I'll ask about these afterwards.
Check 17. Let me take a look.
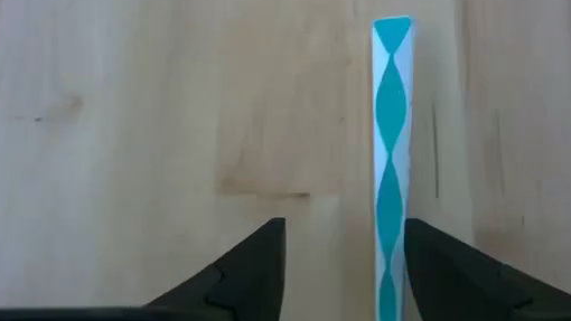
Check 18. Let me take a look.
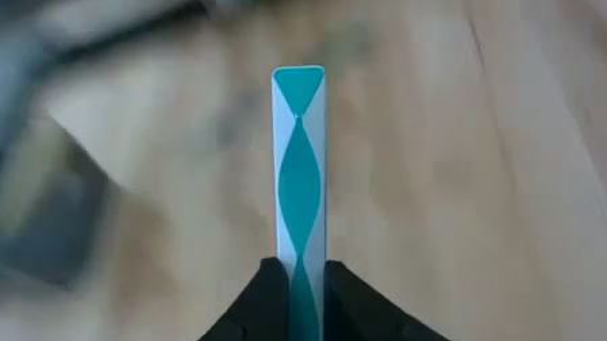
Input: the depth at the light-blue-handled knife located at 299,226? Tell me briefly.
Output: 0.094m or so.
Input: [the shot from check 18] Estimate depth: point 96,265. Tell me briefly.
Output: About 0.368m from the camera.
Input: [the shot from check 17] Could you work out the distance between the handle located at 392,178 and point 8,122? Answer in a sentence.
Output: They're about 0.136m apart.
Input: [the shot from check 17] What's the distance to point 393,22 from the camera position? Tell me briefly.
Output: Roughly 0.121m from the viewpoint.
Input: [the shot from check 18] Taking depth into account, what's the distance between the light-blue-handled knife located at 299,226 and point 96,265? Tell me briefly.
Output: About 0.336m.
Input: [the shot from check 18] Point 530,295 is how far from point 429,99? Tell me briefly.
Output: ~0.162m
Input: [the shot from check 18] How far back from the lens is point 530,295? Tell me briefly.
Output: About 0.248m from the camera.
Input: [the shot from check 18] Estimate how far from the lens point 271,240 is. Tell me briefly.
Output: 0.323m.
